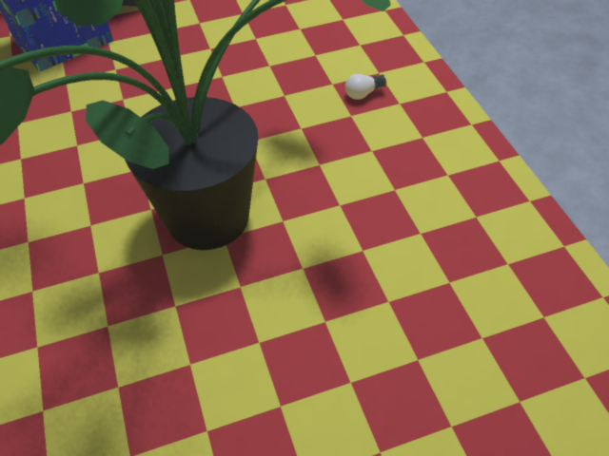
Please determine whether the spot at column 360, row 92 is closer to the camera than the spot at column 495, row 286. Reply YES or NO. NO.
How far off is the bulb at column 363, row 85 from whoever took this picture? That's 550 millimeters.
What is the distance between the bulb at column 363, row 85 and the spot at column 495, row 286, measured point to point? Just about 216 millimeters.
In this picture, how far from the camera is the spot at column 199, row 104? Roughly 395 millimeters.
